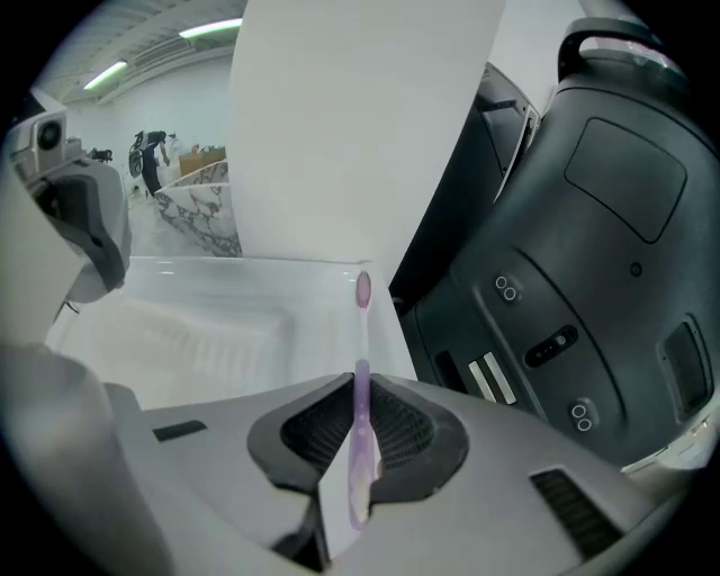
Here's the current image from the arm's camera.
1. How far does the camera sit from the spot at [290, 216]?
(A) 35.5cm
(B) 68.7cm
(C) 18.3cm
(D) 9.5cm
(C)
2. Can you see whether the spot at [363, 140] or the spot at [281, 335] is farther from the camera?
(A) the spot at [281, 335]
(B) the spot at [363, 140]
(A)
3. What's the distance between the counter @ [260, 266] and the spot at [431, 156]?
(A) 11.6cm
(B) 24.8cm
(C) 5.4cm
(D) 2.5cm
(B)
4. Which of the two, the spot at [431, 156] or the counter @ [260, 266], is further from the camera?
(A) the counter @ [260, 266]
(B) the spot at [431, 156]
(A)
